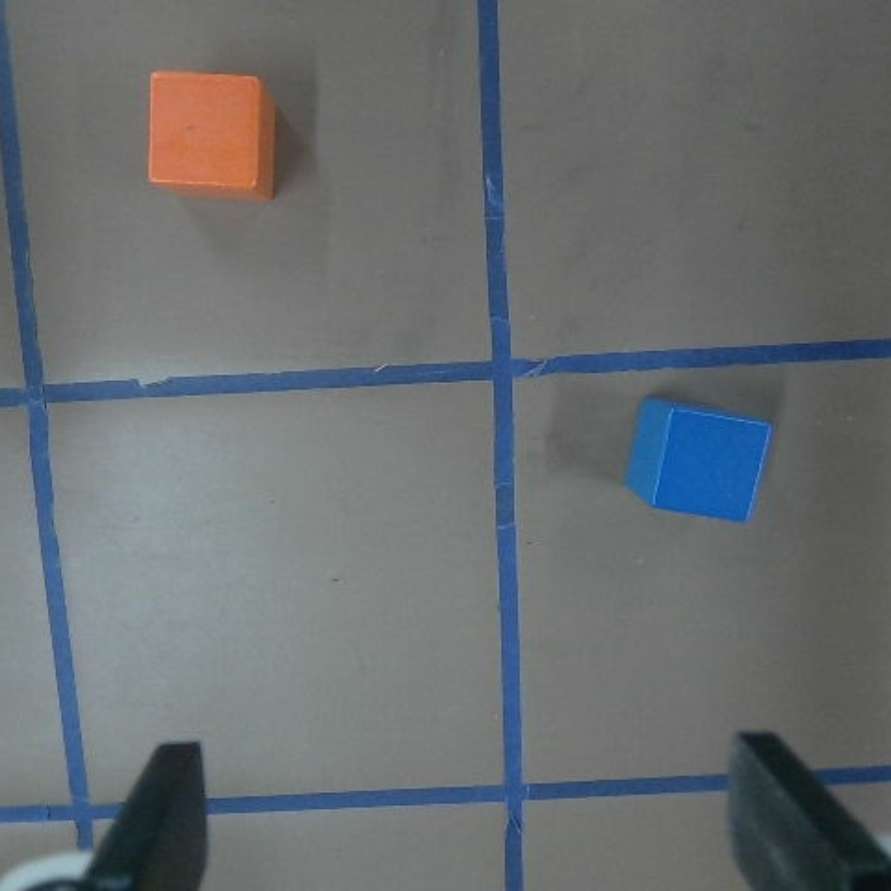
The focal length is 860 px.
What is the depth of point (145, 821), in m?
0.12
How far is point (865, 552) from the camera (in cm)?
46.1
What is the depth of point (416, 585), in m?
0.47
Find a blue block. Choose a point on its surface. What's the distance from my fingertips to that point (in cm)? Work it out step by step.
Where the fingertips would meet: at (460, 756), depth ~ 16.0 cm
Blue block: at (697, 463), depth ~ 40.2 cm
Forward = object depth - fingertip depth = 40.2 - 16.0 = 24.2 cm
Right of the fingertips ~ 12.8 cm
Down from the fingertips ~ -4.9 cm
Straight-line distance = sqrt(forward**2 + right**2 + down**2) = sqrt(24.2**2 + 12.8**2 + (-4.9)**2) = 27.8 cm
